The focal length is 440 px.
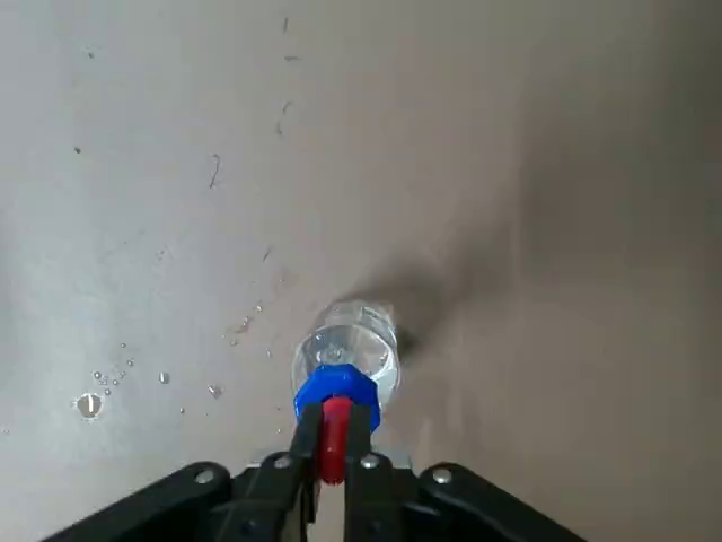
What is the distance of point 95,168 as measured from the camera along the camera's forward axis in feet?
0.88

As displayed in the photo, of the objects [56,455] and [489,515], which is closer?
[489,515]

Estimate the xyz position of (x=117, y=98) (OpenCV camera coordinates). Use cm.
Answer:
(-14.7, -10.4, 26.0)

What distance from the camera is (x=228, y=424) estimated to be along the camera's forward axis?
0.29 meters

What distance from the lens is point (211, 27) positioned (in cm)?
25.2

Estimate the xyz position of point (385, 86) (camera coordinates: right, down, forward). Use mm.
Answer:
(13, -110, 256)

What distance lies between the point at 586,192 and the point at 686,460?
19.5 centimetres

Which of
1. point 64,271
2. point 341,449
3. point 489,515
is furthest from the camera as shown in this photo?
point 64,271

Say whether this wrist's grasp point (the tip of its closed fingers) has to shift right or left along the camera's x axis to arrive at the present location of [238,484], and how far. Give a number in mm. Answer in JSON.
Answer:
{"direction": "left", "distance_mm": 22}

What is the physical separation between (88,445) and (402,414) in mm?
217

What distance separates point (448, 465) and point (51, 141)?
0.29 metres

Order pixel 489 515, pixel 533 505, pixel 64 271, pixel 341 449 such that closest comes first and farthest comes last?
pixel 489 515 → pixel 341 449 → pixel 64 271 → pixel 533 505

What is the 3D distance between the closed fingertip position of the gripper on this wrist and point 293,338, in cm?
13.3

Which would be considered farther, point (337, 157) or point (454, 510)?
point (337, 157)

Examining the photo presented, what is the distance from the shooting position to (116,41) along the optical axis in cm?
25.4

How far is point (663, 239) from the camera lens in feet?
0.88

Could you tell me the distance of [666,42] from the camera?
0.25 m

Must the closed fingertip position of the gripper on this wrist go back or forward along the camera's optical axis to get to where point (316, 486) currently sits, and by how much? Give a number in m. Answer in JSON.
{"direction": "back", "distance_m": 0.029}

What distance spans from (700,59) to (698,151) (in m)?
0.05

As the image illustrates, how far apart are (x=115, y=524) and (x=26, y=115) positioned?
0.28 metres

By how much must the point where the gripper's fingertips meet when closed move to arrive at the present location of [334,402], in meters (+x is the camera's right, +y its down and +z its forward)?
(-0.002, -0.008, 0.001)

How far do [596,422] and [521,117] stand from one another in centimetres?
20.4

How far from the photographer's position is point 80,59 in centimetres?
25.6

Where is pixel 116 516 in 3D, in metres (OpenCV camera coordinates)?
(-0.051, 0.050, 0.089)

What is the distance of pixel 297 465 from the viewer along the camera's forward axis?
110mm

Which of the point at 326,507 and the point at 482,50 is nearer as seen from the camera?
the point at 482,50

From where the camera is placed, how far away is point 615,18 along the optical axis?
0.811 ft
